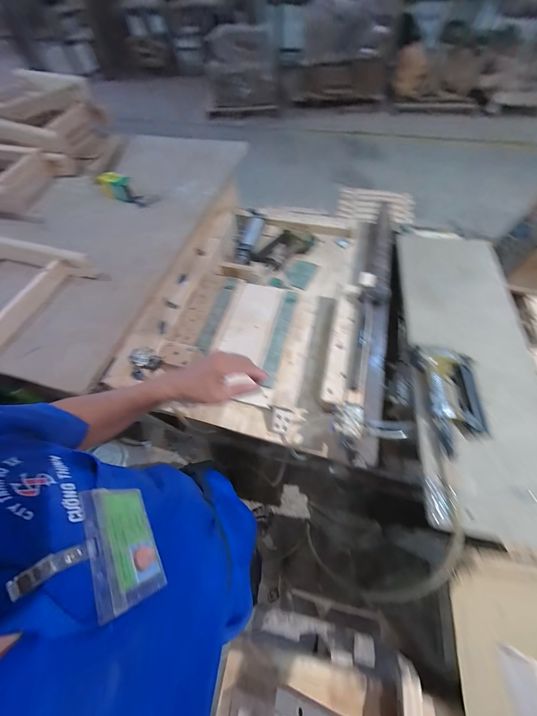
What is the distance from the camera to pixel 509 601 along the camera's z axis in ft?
1.563

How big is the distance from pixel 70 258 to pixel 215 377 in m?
0.709

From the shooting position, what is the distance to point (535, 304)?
2.091 ft

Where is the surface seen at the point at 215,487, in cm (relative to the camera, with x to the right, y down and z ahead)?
(-11.6, 28.3, 52.9)

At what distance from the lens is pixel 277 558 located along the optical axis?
3.757 feet

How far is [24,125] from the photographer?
3.935ft

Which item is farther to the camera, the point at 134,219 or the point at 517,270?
the point at 517,270

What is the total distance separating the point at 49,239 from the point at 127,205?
415mm

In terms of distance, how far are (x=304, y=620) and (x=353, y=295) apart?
2.863 feet

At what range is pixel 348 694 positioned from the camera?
0.438m

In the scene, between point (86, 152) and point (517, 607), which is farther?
point (86, 152)

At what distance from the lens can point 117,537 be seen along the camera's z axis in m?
0.228

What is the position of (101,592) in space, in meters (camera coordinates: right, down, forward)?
(-0.130, 0.183, 0.188)

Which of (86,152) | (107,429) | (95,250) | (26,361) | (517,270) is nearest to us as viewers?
(107,429)

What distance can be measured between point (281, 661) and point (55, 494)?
587 mm

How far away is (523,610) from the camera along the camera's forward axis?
0.462 metres

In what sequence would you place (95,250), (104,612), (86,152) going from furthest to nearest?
(86,152) > (95,250) > (104,612)

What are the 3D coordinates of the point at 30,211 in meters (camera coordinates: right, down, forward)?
(-1.024, -0.633, 1.039)

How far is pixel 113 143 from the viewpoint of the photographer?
1195mm

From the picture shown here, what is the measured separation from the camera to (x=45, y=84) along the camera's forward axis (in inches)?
55.40

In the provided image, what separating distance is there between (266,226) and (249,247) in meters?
0.179

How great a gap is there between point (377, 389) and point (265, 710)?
64.5cm
